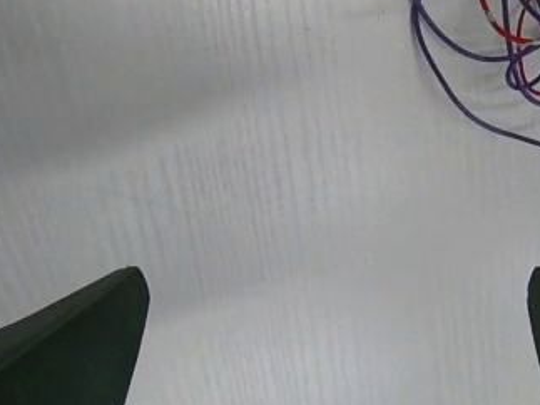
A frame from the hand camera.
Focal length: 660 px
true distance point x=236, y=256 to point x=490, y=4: 12.5 centimetres
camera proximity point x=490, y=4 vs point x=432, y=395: point x=490, y=4
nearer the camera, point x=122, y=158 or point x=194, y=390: point x=122, y=158
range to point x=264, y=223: 22.5 centimetres
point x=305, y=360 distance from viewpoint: 25.0 centimetres
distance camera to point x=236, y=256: 22.6 centimetres
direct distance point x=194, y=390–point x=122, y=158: 9.0 centimetres
